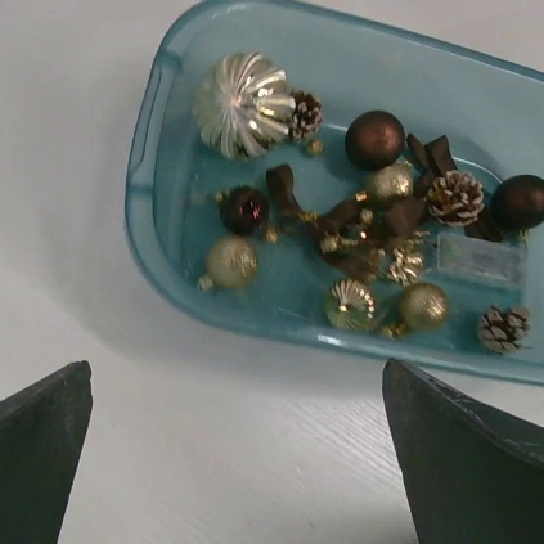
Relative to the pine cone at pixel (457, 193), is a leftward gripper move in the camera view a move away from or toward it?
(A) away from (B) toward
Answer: A
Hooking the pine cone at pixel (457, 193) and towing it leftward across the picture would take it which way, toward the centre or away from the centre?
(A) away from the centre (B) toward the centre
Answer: B
